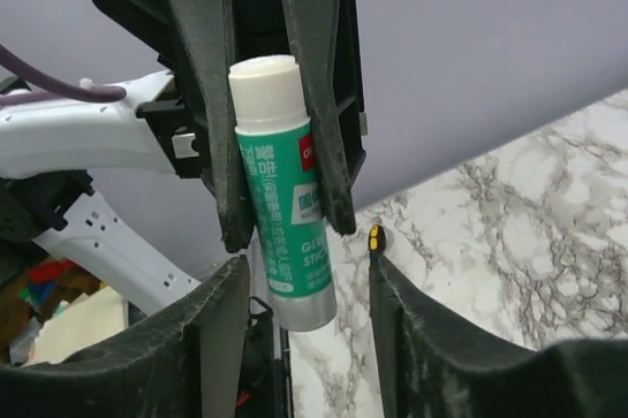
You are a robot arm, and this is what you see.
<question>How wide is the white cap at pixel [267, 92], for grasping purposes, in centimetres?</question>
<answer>1.6 centimetres</answer>
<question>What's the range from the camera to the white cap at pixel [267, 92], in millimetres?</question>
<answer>101 millimetres</answer>
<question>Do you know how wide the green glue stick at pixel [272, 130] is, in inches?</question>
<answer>0.6 inches</answer>
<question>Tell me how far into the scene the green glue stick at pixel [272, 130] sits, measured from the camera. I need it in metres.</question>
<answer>0.104 metres</answer>
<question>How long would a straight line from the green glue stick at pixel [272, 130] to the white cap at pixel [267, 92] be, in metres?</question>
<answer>0.009 metres</answer>
